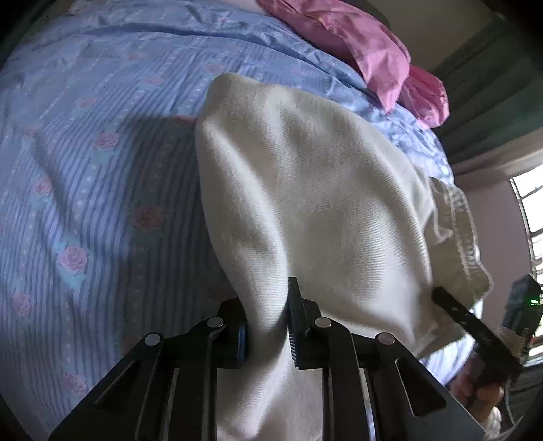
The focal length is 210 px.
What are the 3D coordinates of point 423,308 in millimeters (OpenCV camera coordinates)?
(157, 79, 158)

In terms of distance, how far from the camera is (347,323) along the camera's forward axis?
0.383ft

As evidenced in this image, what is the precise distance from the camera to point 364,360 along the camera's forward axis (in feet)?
0.200

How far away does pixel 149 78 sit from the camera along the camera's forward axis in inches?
5.38

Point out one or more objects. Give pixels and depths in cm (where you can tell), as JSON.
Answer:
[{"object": "bedsheet", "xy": [102, 190], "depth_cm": 10.3}, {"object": "window", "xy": [529, 210]}]

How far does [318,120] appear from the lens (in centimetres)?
11.9

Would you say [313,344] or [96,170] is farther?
[96,170]

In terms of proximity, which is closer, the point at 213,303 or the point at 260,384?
the point at 260,384

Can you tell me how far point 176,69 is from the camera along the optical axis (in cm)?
15.1

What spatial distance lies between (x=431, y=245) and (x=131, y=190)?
27.1 cm

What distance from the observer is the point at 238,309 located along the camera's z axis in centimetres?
8.6

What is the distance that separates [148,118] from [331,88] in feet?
0.865

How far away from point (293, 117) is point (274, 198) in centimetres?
5.4

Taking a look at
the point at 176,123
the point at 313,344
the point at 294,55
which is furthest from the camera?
the point at 294,55

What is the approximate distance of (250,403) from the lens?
7.9 cm

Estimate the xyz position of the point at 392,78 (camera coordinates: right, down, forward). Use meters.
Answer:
(0.281, -0.346, 0.313)

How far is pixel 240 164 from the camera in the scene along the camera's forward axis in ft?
0.347

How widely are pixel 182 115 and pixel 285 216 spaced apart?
0.121 meters
